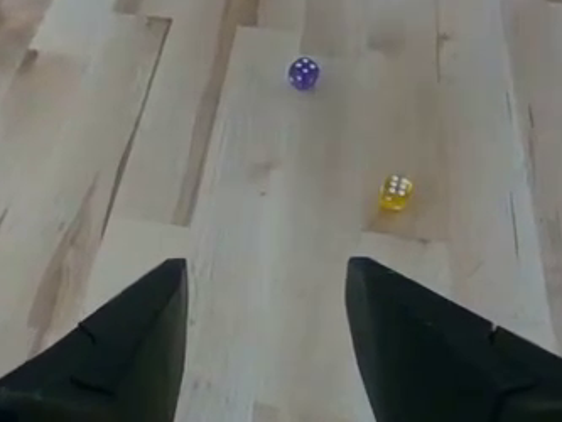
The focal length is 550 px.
### If you tore the picture into two strips with a vertical tear separating the tiny yellow die at pixel <397, 186> from the purple die at pixel <304, 73>, which strip would the tiny yellow die at pixel <397, 186> be on, the left or right strip?
right

### Would it be false to say the purple die at pixel <304, 73> is to the left of the tiny yellow die at pixel <397, 186> from the camera's view?
no

